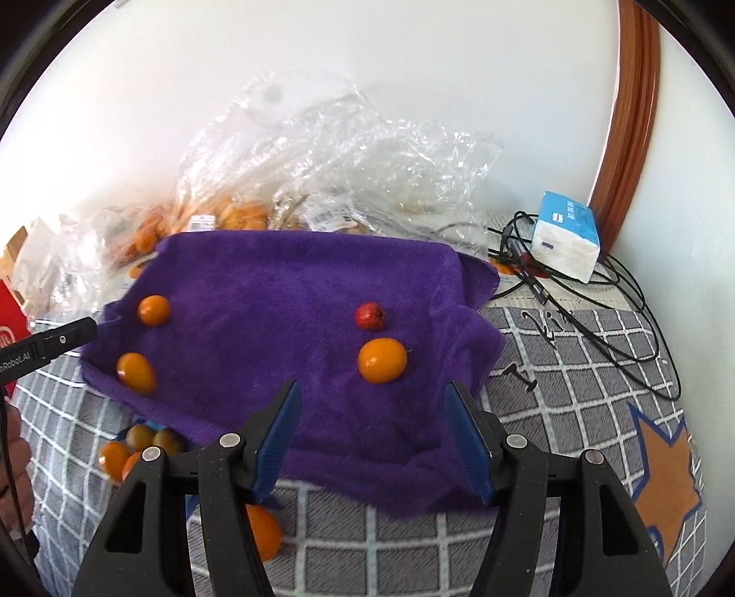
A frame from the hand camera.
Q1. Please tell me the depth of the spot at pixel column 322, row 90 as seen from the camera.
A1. 0.282 meters

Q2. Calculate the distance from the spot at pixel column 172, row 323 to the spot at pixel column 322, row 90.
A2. 0.333 meters

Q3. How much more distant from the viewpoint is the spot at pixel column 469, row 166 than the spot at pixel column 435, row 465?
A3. 0.160 meters

